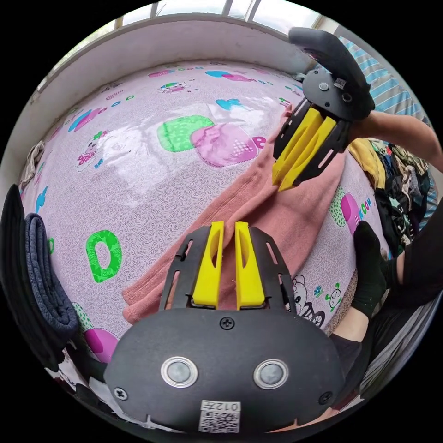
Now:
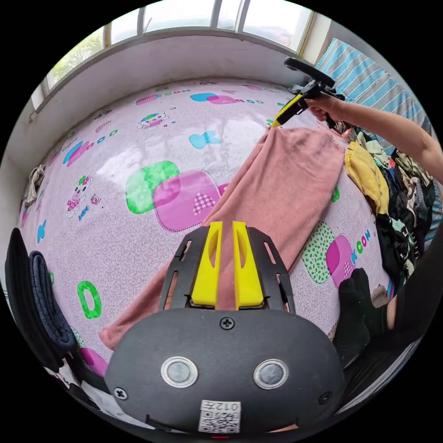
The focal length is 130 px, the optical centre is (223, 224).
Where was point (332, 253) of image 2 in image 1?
[345, 205]
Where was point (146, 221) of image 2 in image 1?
[187, 158]
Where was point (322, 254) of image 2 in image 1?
[338, 203]
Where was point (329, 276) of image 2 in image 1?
[345, 222]
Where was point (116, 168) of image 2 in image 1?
[142, 120]
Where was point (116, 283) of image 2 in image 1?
[147, 222]
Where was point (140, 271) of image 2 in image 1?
[181, 203]
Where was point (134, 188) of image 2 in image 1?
[168, 133]
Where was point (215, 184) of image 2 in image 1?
[248, 135]
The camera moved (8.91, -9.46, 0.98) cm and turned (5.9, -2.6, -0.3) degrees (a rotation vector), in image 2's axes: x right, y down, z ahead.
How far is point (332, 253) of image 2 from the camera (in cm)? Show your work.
Match in image 1: (345, 205)
Lens distortion: too large to triangulate
Depth by eye: about 23.9 cm
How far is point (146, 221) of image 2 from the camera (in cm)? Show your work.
Match in image 1: (187, 158)
Lens distortion: too large to triangulate
Depth by eye: about 22.3 cm
